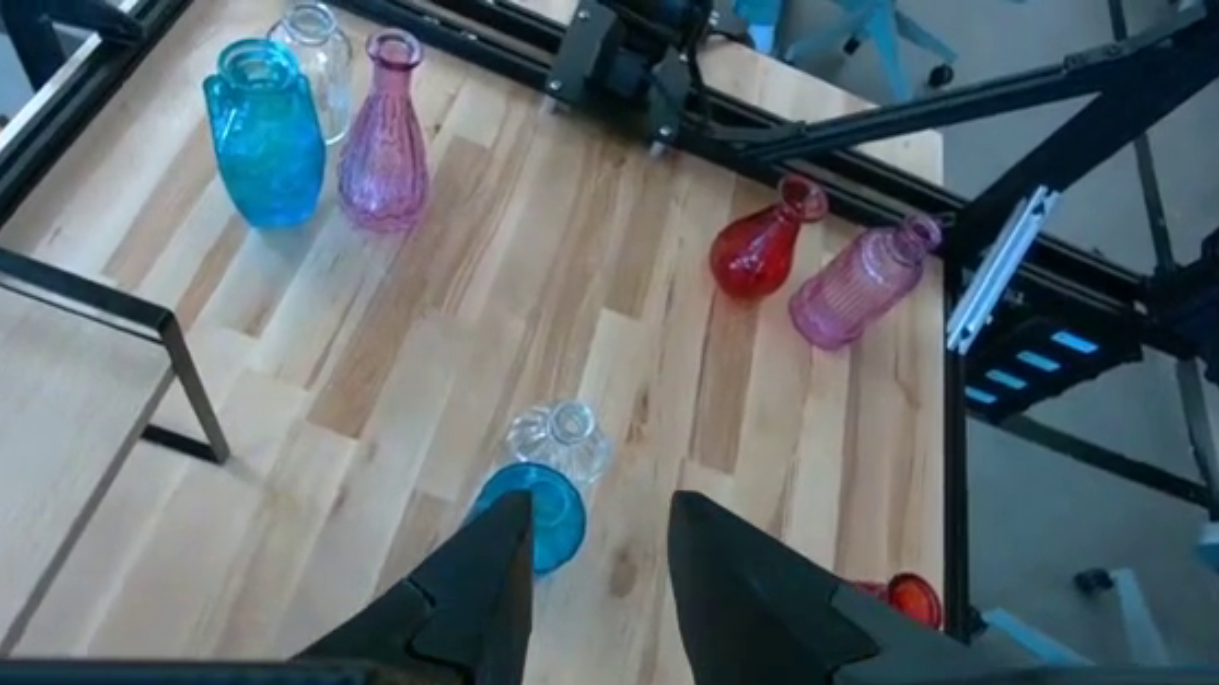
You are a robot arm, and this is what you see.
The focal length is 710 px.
Q1. depth from camera for the blue vase at x=268, y=141
A1. ~44.5 centimeters

Q2. How wide is the pink vase at x=845, y=296 where the fingers would close on it?
A2. ~5.8 centimeters

Q3. Find the distance between the blue vase at x=268, y=141 and the pink vase at x=845, y=296.
A3. ~44.2 centimeters

Q4. I'd like the distance from the camera to the pink vase at x=845, y=296.
A4. ~57.0 centimeters

Q5. So how long's the pink vase at x=845, y=296?
A5. ~12.9 centimeters

